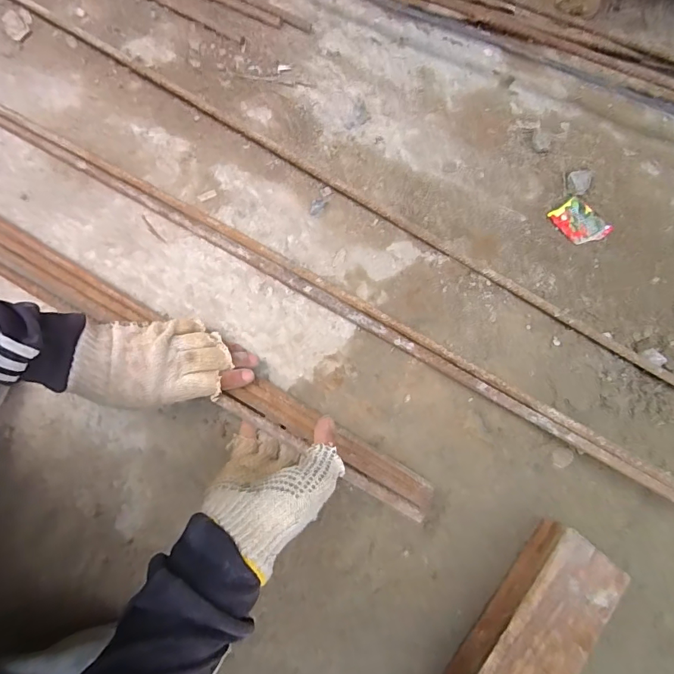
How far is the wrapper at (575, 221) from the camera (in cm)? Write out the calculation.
Opposite edges: (560, 205), (600, 240)
Physical size: about 6.6 cm
Size in the image = sqrt((600 - 560)^2 + (240 - 205)^2) = 53 px
Focal length: about 450 px
Distance = focal length * physical size / size in the image = 450 * 6.6 / 53 = 56.0 cm
